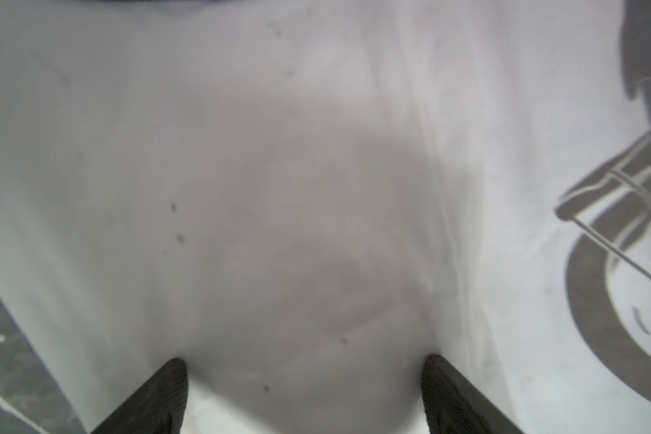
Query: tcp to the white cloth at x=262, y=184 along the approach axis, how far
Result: Something like 24 millimetres.
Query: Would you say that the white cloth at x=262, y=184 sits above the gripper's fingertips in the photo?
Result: Yes.
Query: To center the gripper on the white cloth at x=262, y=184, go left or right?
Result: Pretty sure it's left.
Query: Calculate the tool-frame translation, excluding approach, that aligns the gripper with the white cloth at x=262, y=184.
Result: Move 14 millimetres left and 57 millimetres up.
